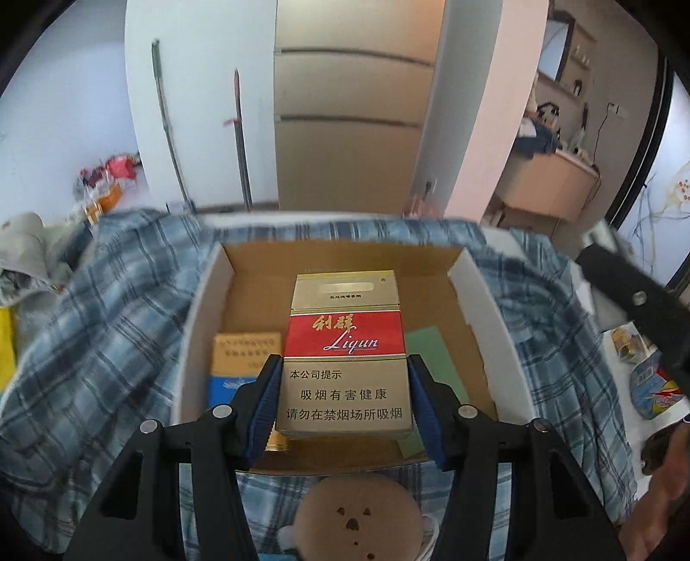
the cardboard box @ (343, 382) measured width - 5.4 centimeters
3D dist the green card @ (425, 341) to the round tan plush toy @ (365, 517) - 14.5 centimeters
